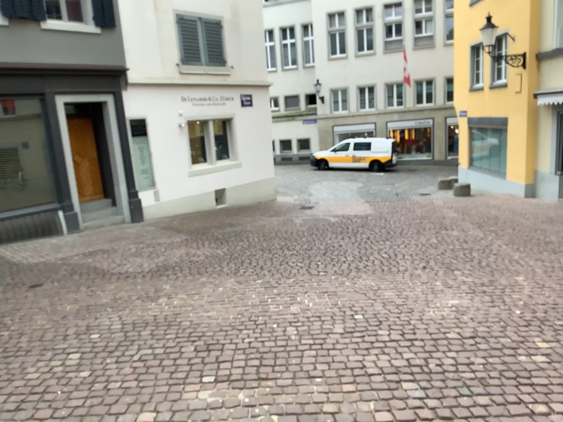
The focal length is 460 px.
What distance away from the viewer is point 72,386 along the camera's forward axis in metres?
3.07

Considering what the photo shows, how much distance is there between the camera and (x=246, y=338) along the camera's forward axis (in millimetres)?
3805

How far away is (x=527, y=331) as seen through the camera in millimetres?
3756

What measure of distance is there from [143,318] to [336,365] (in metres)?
2.06

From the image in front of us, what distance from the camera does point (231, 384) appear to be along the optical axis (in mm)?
3025

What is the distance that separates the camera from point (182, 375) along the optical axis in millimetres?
3178

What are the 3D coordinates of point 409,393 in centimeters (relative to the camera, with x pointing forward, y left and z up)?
(286, -81, -112)

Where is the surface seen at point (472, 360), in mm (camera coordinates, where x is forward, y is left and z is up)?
(3275, -1382, -1052)

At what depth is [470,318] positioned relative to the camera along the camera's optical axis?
4.09 metres

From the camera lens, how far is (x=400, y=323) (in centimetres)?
404

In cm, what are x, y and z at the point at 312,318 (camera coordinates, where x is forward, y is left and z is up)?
(422, -32, -98)

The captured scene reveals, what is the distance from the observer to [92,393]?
2.98m

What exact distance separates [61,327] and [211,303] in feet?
4.67

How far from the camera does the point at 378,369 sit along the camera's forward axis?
10.4ft
